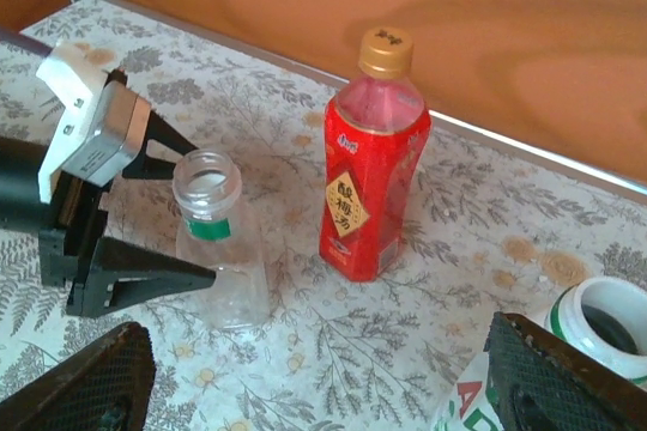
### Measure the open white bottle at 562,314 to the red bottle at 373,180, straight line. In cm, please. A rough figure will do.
Looks like 14 centimeters.

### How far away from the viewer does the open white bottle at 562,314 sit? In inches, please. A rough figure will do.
Close to 7 inches.

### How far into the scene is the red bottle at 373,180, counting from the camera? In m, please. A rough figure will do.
The camera is 0.30 meters from the red bottle at 373,180.

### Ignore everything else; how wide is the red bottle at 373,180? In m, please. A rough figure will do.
Roughly 0.06 meters.

